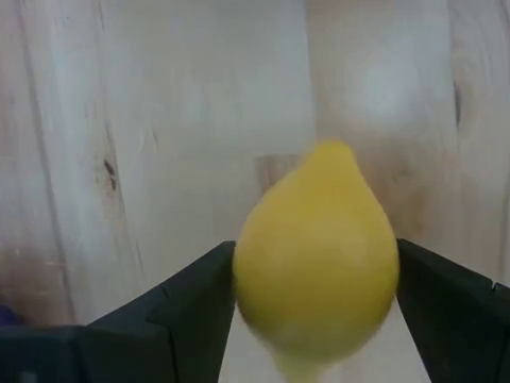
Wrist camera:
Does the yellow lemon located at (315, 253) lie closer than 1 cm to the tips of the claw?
no

